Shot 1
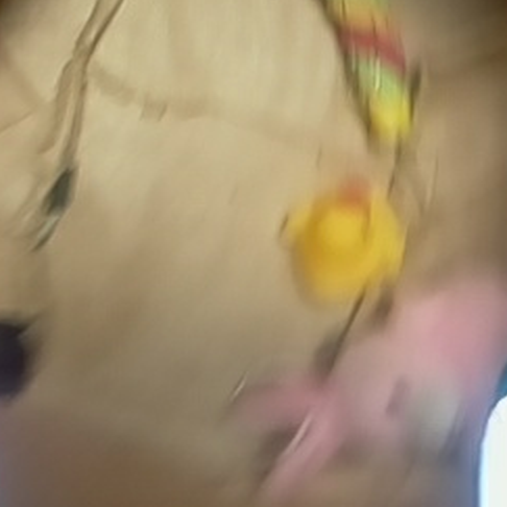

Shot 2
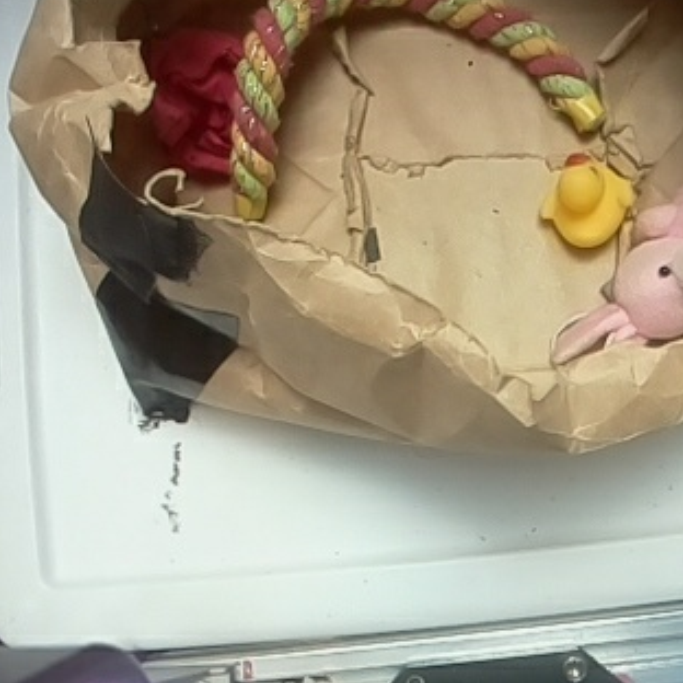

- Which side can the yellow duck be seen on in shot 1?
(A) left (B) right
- B
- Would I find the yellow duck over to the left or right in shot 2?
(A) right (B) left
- A
